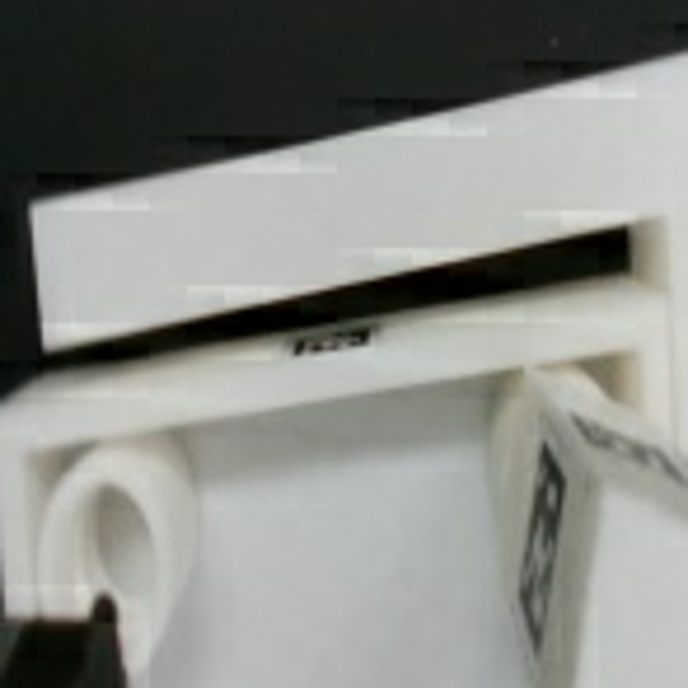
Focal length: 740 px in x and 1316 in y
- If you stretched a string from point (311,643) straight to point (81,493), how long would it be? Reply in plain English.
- Point (311,643) and point (81,493) are 6.7 cm apart.
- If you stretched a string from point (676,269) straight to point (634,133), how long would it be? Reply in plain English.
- Point (676,269) and point (634,133) are 2.1 cm apart.
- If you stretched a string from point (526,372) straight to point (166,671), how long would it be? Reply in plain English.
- Point (526,372) and point (166,671) are 11.2 cm apart.
